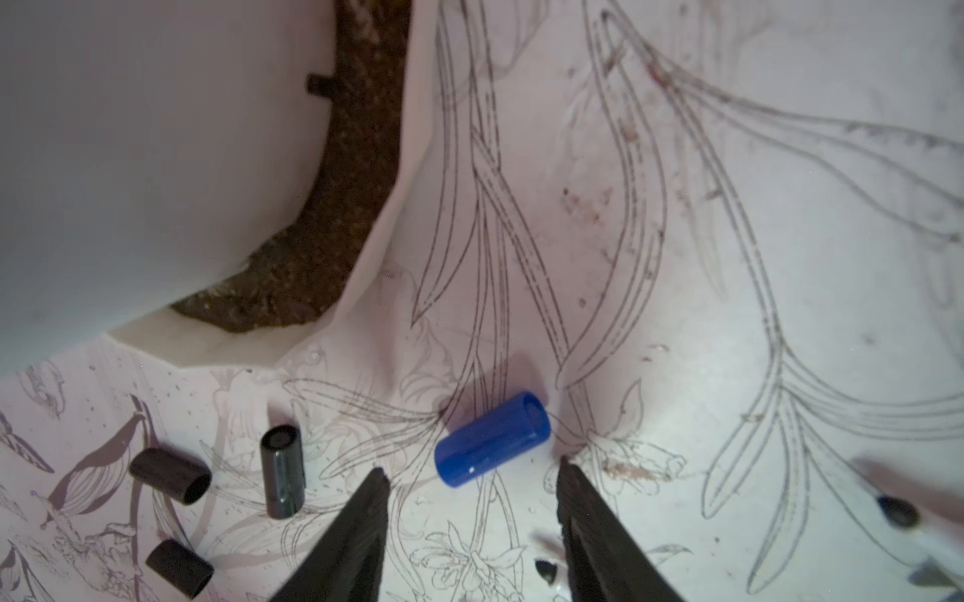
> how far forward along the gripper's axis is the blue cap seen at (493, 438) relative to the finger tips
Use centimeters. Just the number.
0.6
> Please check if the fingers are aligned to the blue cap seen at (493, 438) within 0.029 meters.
Yes
